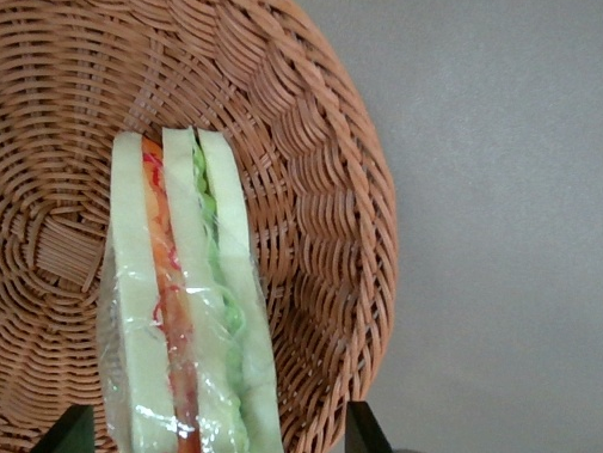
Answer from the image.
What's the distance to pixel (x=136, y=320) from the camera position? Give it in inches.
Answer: About 5.7 in from the camera.
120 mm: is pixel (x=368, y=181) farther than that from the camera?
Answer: yes
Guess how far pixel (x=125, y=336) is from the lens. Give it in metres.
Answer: 0.142 m.
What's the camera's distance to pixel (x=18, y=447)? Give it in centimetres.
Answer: Around 23.6 cm.
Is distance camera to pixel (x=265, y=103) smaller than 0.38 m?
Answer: yes
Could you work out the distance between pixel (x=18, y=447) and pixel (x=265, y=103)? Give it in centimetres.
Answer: approx 21.9 cm
